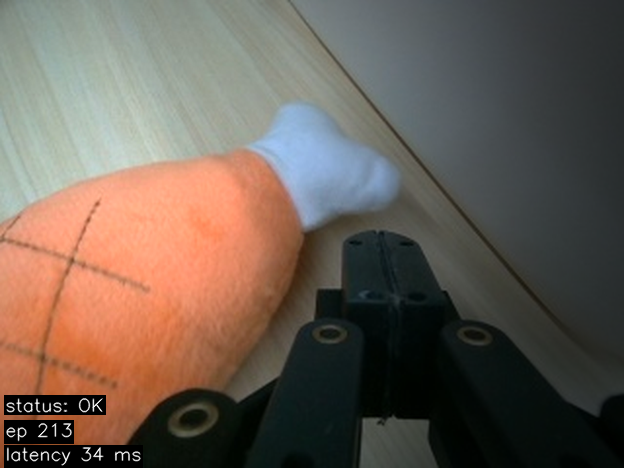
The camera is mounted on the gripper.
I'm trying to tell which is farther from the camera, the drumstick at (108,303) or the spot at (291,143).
the spot at (291,143)
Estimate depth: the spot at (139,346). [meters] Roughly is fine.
~0.09m
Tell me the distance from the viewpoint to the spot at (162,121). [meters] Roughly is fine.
~0.18m
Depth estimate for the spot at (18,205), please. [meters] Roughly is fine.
~0.17m
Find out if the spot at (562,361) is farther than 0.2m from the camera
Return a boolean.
false
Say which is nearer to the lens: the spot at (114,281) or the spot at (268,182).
the spot at (114,281)
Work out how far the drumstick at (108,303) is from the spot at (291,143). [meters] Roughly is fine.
~0.07m
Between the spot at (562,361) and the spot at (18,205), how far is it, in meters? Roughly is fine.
~0.20m
